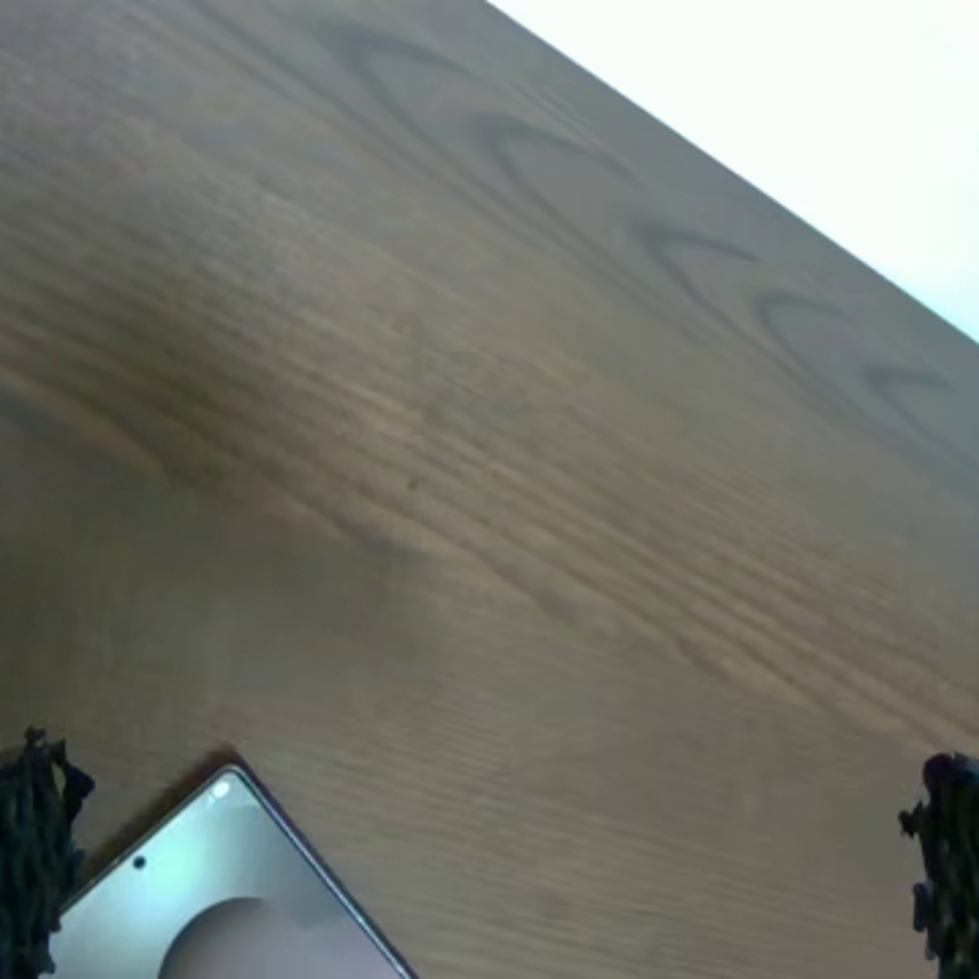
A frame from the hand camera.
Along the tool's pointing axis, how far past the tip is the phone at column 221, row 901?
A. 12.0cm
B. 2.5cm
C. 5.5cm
A
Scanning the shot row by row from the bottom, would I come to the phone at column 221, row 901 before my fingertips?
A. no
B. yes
B
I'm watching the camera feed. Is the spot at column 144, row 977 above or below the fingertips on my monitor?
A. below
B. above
A
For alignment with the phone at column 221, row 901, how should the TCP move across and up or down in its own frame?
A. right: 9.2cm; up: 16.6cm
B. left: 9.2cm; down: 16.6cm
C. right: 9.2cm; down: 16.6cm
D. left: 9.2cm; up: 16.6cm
B
